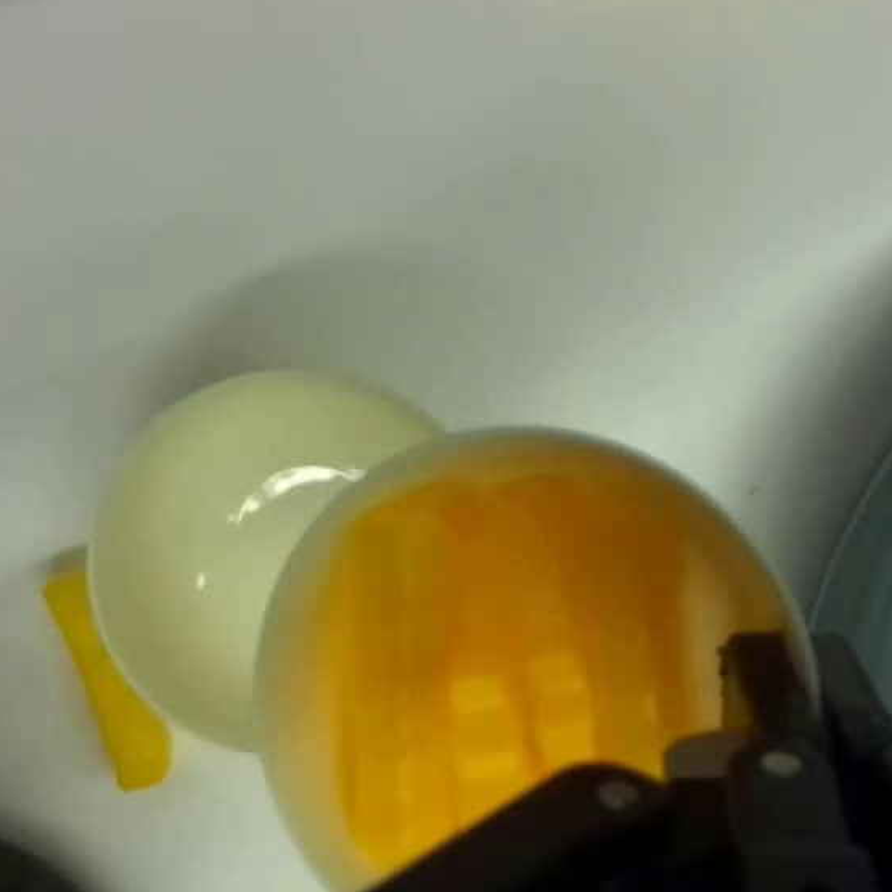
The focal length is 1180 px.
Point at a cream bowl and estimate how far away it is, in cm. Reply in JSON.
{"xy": [182, 545], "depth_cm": 24.7}
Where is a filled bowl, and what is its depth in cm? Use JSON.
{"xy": [728, 569], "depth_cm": 17.0}
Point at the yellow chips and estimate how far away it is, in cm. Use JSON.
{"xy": [515, 658], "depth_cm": 17.1}
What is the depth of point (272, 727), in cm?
17.9
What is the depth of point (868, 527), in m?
0.271
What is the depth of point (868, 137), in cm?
26.7
